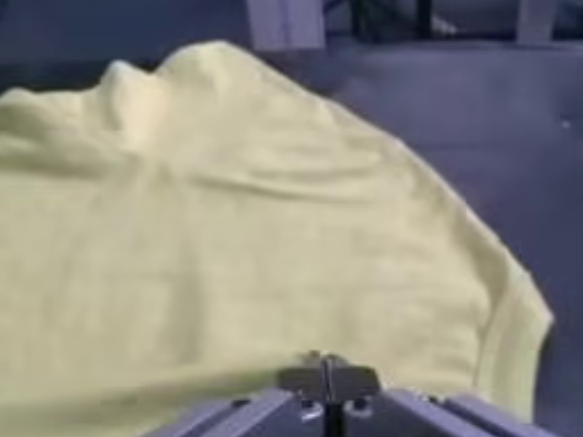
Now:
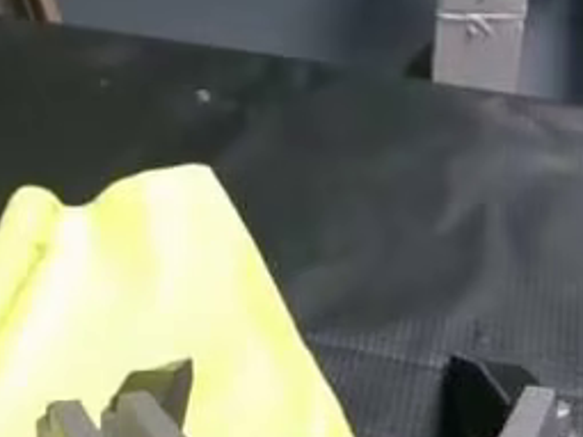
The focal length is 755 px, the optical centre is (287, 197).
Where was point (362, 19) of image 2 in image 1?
hidden
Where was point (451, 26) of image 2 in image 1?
hidden
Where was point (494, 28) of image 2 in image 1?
hidden
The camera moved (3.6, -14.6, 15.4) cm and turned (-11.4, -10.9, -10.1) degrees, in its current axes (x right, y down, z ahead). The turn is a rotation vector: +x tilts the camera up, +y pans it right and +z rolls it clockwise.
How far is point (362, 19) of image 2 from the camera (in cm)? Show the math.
In image 1: hidden, so can't triangulate
Estimated depth ≈ 188.9 cm
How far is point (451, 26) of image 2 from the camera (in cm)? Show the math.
In image 1: hidden, so can't triangulate
Estimated depth ≈ 98.9 cm
